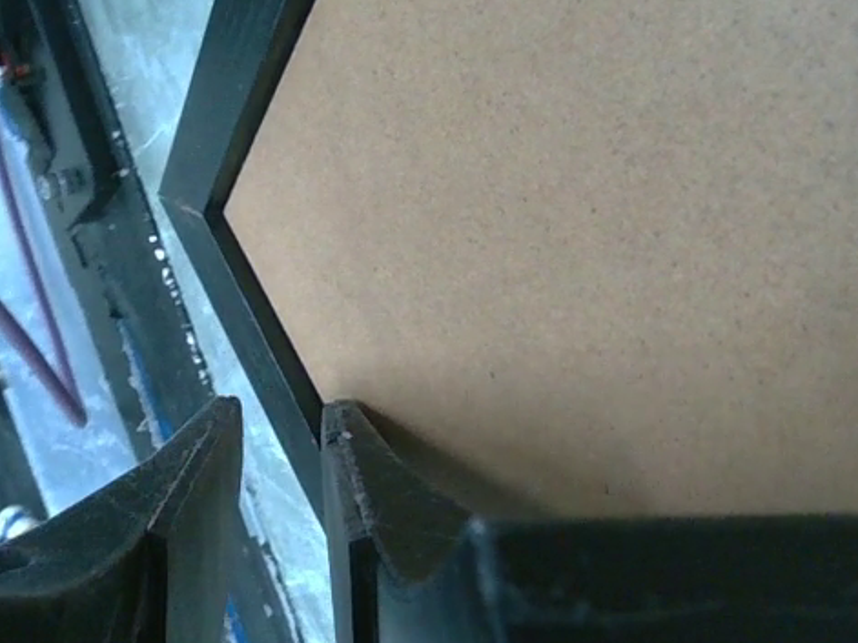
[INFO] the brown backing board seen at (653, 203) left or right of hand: Right.
